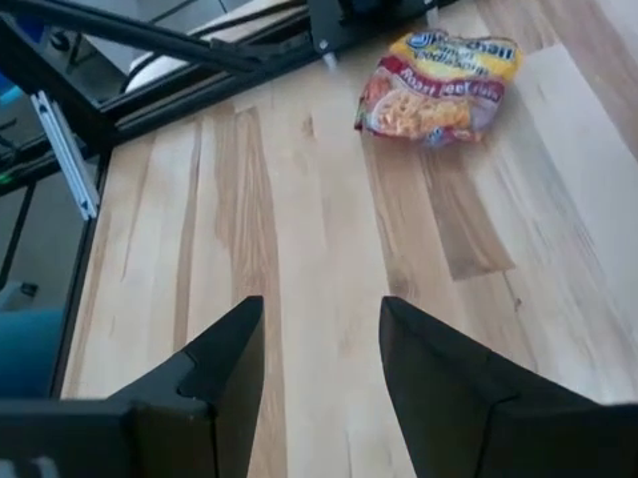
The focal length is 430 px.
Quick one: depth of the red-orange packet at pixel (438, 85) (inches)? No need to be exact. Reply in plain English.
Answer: That's 14in.
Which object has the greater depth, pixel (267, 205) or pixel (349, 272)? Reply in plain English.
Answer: Pixel (267, 205) is more distant.
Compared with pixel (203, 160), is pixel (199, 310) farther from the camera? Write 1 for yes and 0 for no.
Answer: 0
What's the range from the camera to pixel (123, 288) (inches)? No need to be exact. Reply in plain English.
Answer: That's 17in.
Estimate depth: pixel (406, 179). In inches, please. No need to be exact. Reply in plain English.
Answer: Close to 14in.
